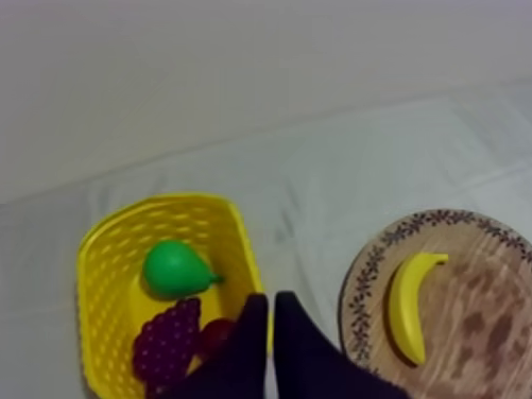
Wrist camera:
Give your best guess for how wide the pear is. Answer in millimetres.
Answer: Close to 77 millimeters.
How far back from the lens is the banana, in millimetres?
Answer: About 442 millimeters.
How far into the scene is the grapes, counting from the camera, in millimetres?
Answer: Depth: 436 millimeters.
